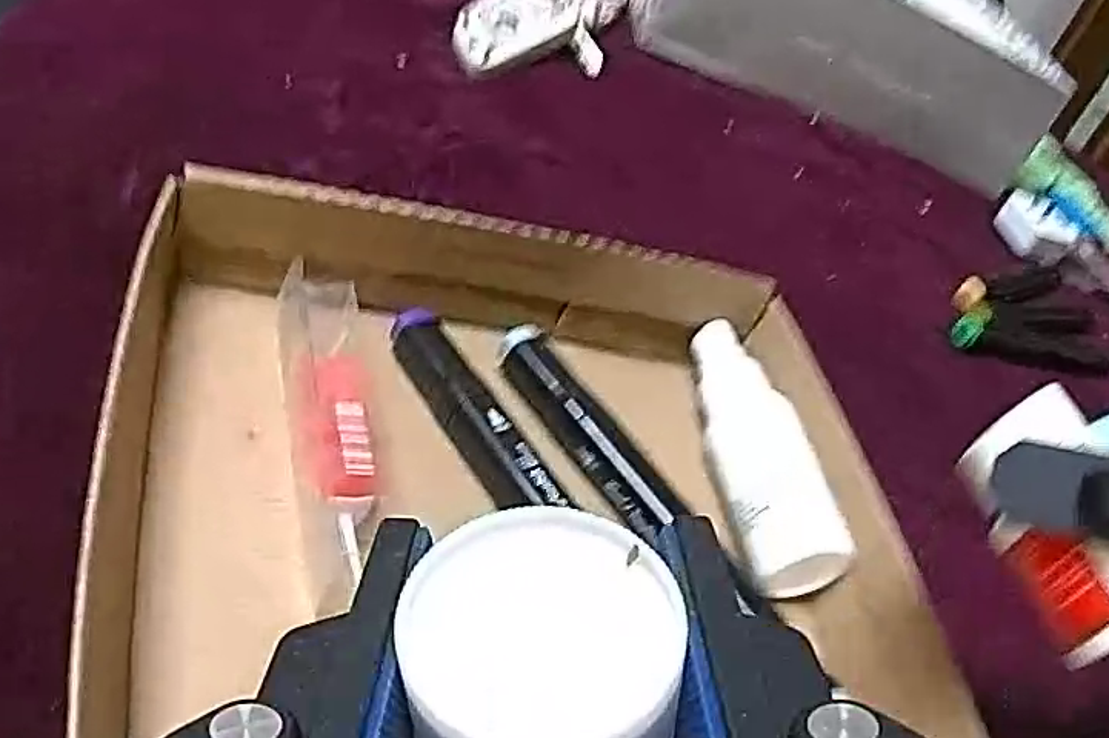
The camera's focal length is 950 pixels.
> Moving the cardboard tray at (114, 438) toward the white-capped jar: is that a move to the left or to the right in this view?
right
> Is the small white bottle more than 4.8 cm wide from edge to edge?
no
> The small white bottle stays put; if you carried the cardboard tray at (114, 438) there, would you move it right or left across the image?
right
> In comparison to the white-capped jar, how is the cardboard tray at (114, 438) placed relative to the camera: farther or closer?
farther
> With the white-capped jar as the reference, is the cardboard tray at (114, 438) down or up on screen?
up
